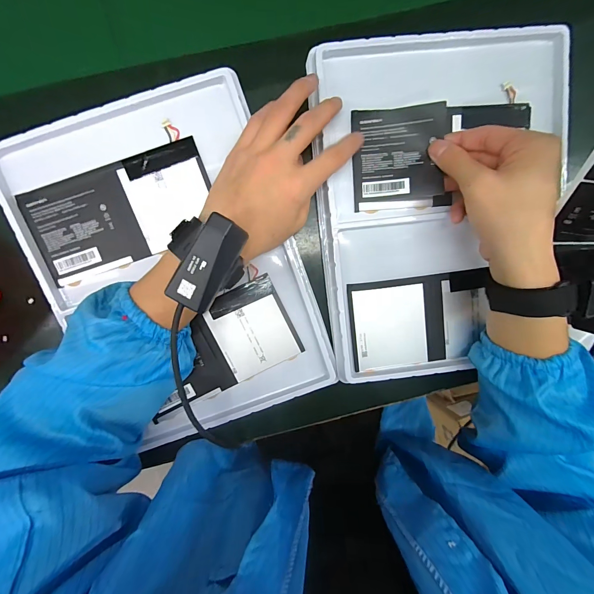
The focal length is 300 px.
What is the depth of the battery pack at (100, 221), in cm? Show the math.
Endpoints: (34, 239), (209, 180)
Actual size ≈ 17.7 cm
Size in pixels = √((209 − 34)² + (239 − 180)²) = 185 px
Distance = focal length × actual size ÷ size in pixels = 300 × 17.7 ÷ 185 = 28.7 cm
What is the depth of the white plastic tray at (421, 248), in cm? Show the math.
Endpoints: (432, 33), (432, 374)
Actual size ≈ 33.4 cm
Size in pixels = 374 − 33 = 341 px
Distance = focal length × actual size ÷ size in pixels = 300 × 33.4 ÷ 341 = 29.4 cm
